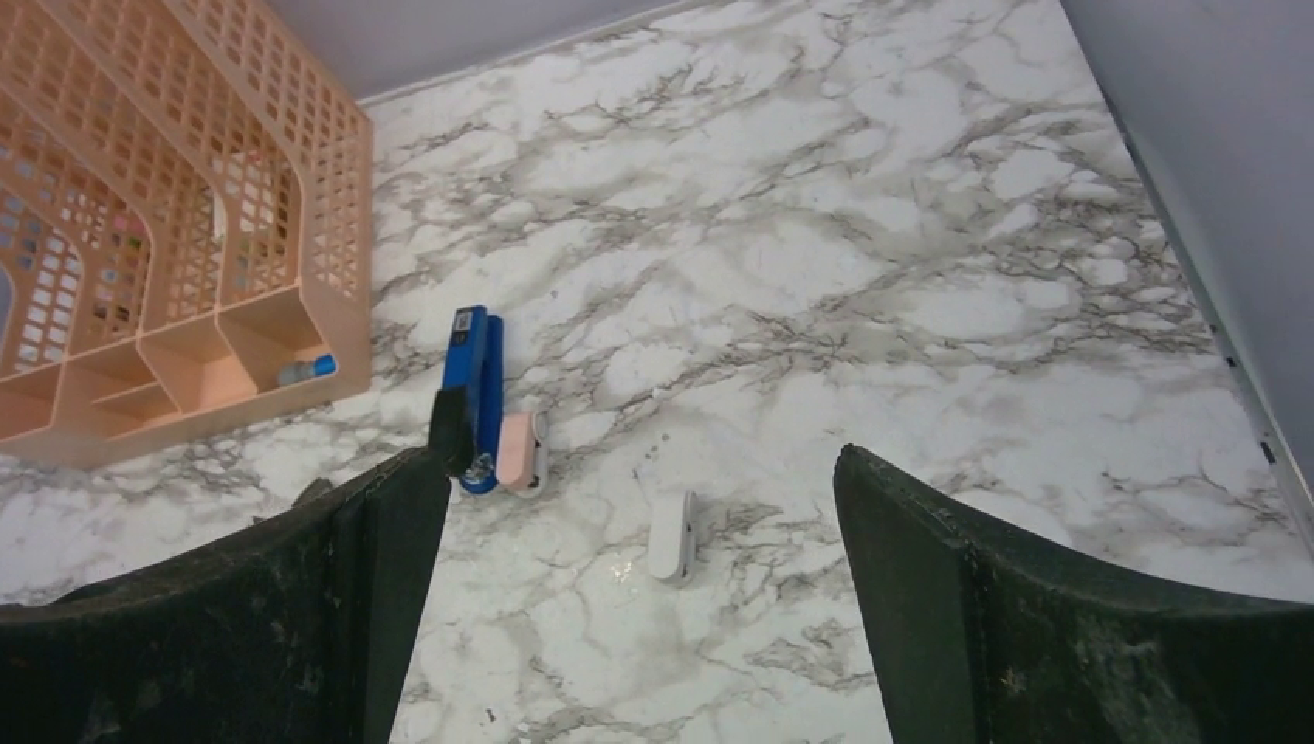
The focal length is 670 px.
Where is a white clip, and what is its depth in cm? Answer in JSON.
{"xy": [673, 549], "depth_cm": 44.2}
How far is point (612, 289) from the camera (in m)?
0.567
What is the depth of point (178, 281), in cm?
67.7
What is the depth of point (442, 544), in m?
0.524
